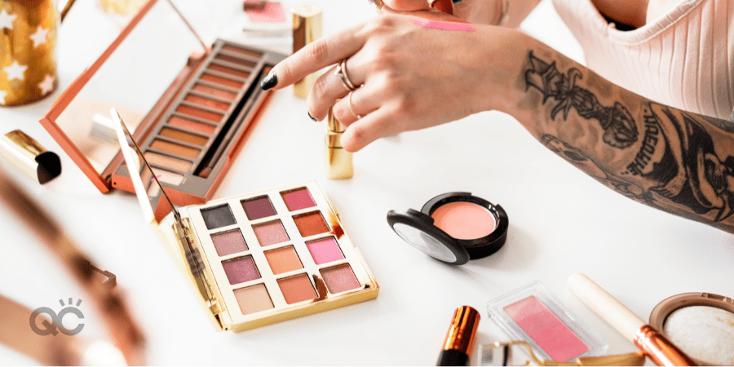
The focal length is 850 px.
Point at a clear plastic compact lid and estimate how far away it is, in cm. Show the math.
Location: (544, 324)
Opposite edges: (494, 299), (603, 354)
Size in the image = sqrt((603 - 494)^2 + (354 - 299)^2) = 122 px
Real size ≈ 7.3 cm
Distance from the camera = focal length * real size / size in the image = 850 * 7.3 / 122 = 50.9 cm
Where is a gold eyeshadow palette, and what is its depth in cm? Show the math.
Location: (259, 252)
Opposite edges: (134, 191), (377, 294)
Size in the image = sqrt((377 - 134)^2 + (294 - 191)^2) = 264 px
Real size ≈ 16.7 cm
Distance from the camera = focal length * real size / size in the image = 850 * 16.7 / 264 = 53.8 cm
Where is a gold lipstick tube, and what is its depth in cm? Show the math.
Location: (305, 37)
Opposite edges: (302, 97), (307, 5)
Size in the image = sqrt((307 - 302)^2 + (97 - 5)^2) = 92 px
Real size ≈ 7.3 cm
Distance from the camera = focal length * real size / size in the image = 850 * 7.3 / 92 = 67.4 cm
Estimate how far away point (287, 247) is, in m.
0.552
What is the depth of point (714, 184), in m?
0.552
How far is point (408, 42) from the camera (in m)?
0.496
